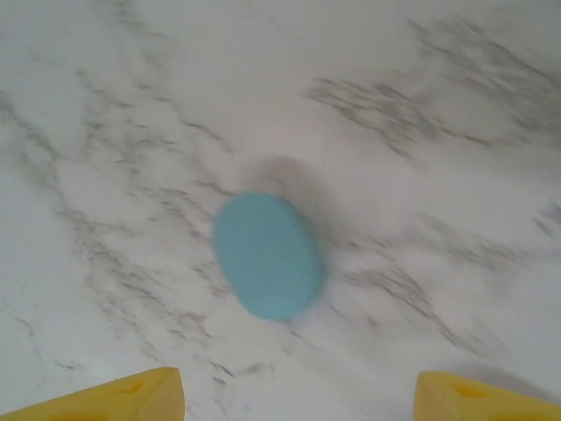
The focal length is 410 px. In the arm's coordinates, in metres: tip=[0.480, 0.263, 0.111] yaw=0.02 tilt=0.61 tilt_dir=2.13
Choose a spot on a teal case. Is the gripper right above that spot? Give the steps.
Teal case: at (267, 255)
Where the gripper would land: (374, 323)
Offset right in the image ≈ -0.040 m
Offset up in the image ≈ 0.031 m
Image right, in the arm's axes = (cos(yaw), sin(yaw)) = (cos(0.02), sin(0.02)) = (1.000, 0.020)
Image up, in the arm's axes = (-sin(yaw), cos(yaw)) = (-0.020, 1.000)
Move = offset right * image right + offset up * image up = -0.040 * (1.000, 0.020) + 0.031 * (-0.020, 1.000) = (-0.041, 0.030) m
New position = tip + move = (0.480, 0.263) + (-0.041, 0.030) = (0.439, 0.293) m
Distance to move = sqrt((-0.041)^2 + 0.030^2) = 0.051 m
Lined up (within 0.02 m)? 0.051 >= 0.02, so no
